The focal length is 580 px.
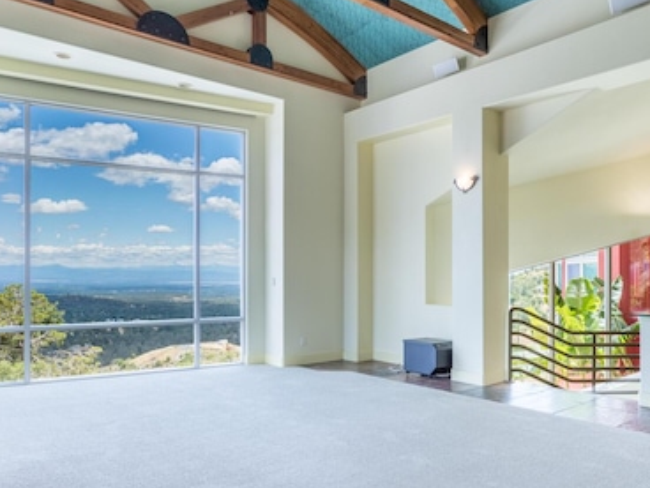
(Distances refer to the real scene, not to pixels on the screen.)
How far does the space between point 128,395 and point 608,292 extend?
9.72 metres

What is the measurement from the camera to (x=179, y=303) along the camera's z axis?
8272mm

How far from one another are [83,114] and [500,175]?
209 inches

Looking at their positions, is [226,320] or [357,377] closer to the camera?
[357,377]

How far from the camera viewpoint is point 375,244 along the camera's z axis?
891cm

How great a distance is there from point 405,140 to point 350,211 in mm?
1341

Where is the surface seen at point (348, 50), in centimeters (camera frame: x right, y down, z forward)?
(40, -286, 887)

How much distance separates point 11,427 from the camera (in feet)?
17.4

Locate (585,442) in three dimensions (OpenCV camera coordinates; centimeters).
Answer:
(205, 156, 423)

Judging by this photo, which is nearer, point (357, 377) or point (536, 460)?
point (536, 460)

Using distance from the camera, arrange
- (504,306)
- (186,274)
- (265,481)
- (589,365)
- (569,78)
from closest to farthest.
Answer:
1. (265,481)
2. (569,78)
3. (504,306)
4. (186,274)
5. (589,365)

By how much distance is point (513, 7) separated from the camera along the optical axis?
21.9 ft

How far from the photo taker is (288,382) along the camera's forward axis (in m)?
7.03

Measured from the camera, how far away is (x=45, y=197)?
24.8ft

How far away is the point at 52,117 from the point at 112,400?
359cm

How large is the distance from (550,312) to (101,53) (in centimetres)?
891

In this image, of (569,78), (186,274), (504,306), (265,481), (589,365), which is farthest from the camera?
(589,365)

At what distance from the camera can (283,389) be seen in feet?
21.7

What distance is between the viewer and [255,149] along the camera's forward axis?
8895 millimetres

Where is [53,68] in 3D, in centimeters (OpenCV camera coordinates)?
(-315, -205, 745)

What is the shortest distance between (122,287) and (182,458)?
4.10m

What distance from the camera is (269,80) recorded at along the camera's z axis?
27.5 ft

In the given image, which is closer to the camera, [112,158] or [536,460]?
[536,460]
